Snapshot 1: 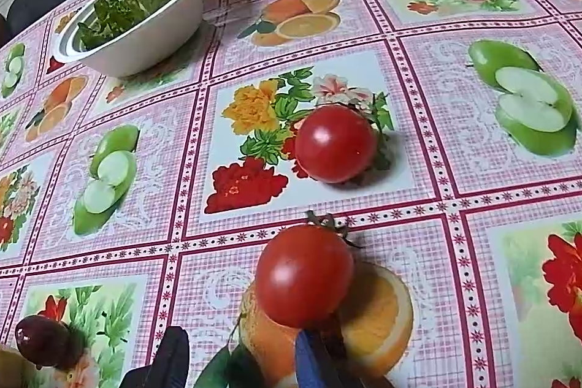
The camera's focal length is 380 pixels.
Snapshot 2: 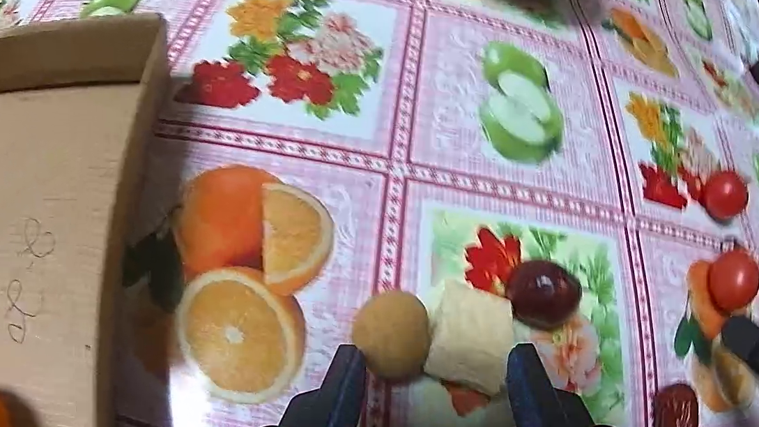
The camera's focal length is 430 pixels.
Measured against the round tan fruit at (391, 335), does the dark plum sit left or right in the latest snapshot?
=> Right
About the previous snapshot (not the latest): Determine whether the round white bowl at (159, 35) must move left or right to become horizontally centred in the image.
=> Right
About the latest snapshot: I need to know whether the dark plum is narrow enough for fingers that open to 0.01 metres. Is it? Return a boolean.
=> False
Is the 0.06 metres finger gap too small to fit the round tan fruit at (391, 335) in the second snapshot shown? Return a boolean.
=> False
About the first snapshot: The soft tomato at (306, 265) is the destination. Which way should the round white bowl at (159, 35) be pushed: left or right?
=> Right
